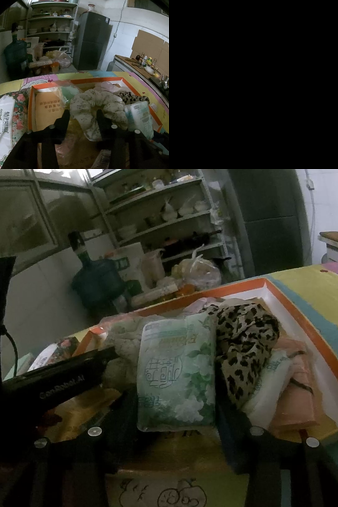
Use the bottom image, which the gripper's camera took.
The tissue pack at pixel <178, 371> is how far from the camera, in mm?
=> about 111mm
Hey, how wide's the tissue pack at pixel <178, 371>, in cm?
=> about 4.8cm
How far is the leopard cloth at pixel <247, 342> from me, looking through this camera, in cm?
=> about 12.3cm
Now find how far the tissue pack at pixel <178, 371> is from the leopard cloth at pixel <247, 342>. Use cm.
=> about 5.0cm
